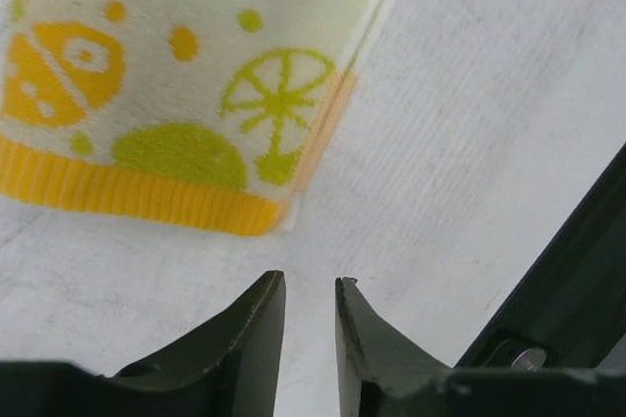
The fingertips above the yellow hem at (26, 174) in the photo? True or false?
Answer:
False.
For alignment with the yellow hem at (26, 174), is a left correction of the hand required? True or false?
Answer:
True.
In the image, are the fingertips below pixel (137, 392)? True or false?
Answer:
False.
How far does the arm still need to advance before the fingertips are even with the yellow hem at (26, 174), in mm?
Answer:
39 mm.
